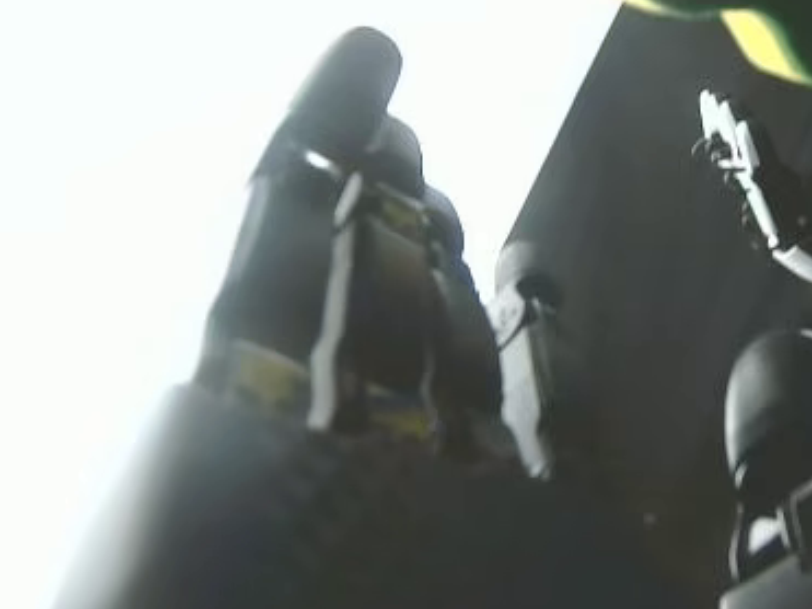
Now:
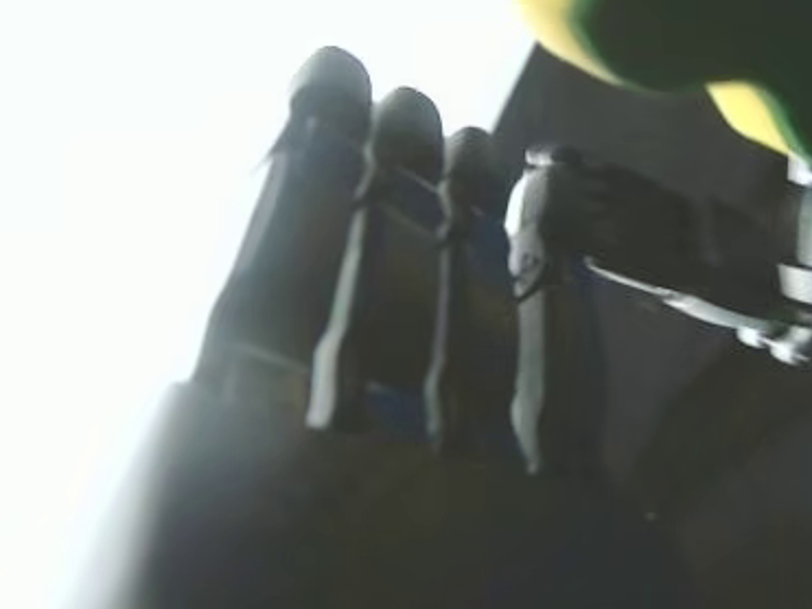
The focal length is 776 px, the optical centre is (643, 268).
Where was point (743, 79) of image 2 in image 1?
[753, 6]
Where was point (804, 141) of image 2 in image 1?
[802, 60]
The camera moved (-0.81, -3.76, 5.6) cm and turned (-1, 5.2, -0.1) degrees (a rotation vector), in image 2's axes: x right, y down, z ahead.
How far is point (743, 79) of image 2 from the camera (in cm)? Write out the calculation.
Match in image 1: (753, 6)
Lens distortion: small
Corrected for the turn = (753, 6) rotated by (1, -5.2, 0.1) degrees = (683, -7)
Shift in y = -7 - 79 = -86 px
Pixels from centre = -7 - 268 = -275 px
Depth = (focal length * move down - pixels from centre * move ahead) / shift = (776 * (-3.76) - (-275) * 5.6) / (-86) = (-2917.76 - (-1540)) / (-86) = -1377.76 / (-86) = 16.0 cm
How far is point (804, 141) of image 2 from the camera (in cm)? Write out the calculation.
Match in image 1: (802, 60)
Lens distortion: small
Corrected for the turn = (802, 60) rotated by (1, -5.2, 0.1) degrees = (731, 49)
Shift in y = 49 - 141 = -92 px
Pixels from centre = 49 - 268 = -219 px
Depth = (focal length * move down - pixels from centre * move ahead) / shift = (776 * (-3.76) - (-219) * 5.6) / (-92) = (-2917.76 - (-1226.4)) / (-92) = -1691.36 / (-92) = 18.4 cm
